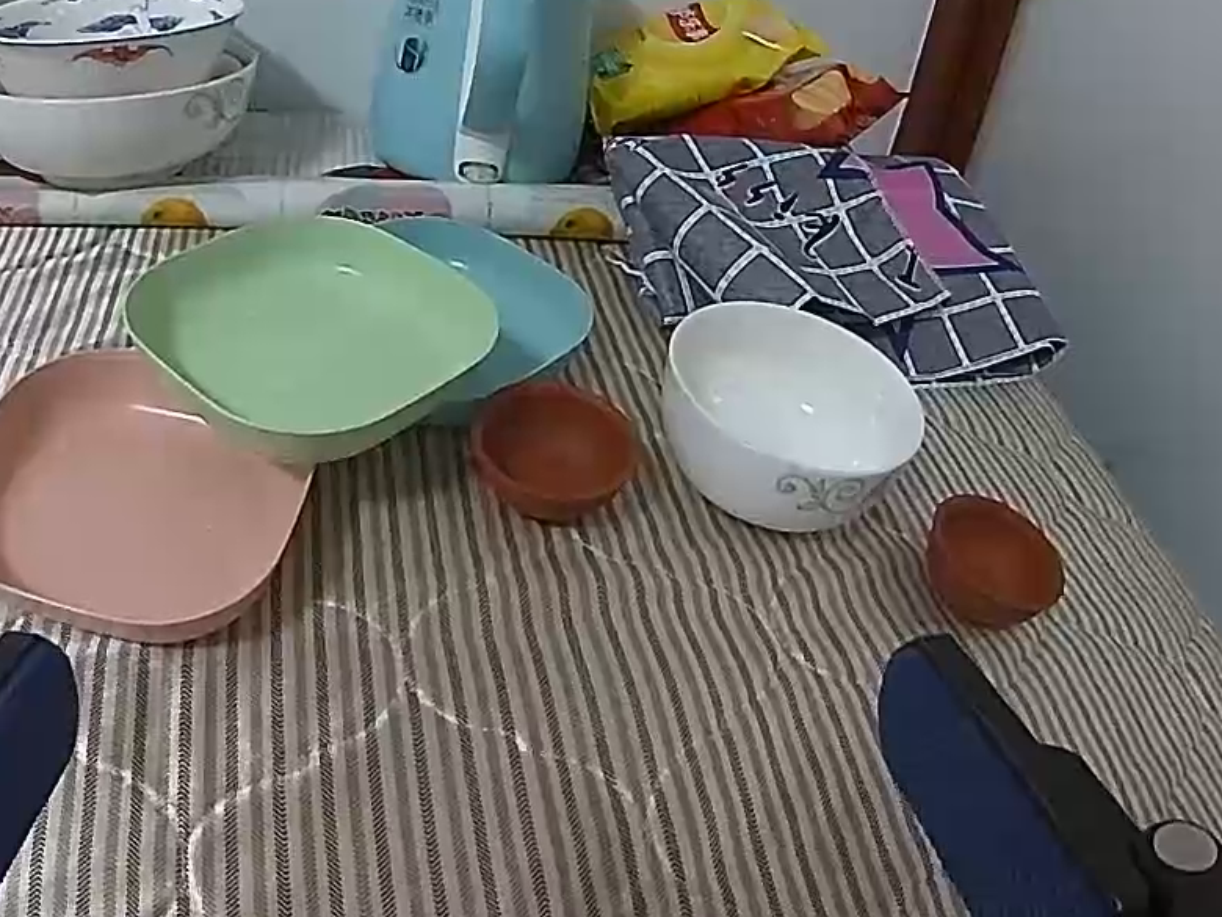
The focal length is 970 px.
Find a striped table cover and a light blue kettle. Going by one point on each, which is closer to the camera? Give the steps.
Striped table cover: pixel (492, 886), depth ≈ 27.0 cm
Light blue kettle: pixel (492, 16), depth ≈ 49.7 cm
Comparison: 27.0 < 49.7
Answer: striped table cover
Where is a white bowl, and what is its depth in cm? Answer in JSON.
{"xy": [788, 419], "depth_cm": 44.7}
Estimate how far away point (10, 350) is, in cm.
44.0
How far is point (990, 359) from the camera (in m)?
0.524
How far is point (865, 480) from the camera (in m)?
0.365
